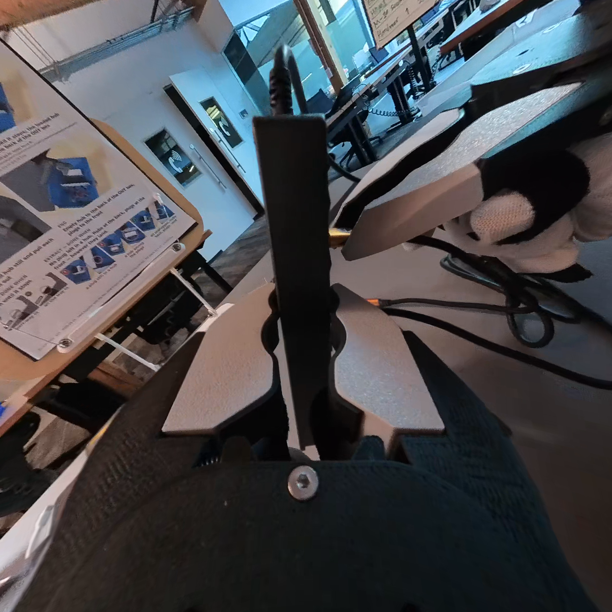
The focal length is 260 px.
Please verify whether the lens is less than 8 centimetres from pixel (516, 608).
yes
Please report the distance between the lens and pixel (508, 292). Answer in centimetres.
18.0 centimetres, roughly.
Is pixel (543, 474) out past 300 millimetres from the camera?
no
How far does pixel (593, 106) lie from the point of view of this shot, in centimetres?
It's about 7.5 centimetres away.
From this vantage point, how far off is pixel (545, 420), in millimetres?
145 millimetres.
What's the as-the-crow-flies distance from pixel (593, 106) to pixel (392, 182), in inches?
2.6 inches
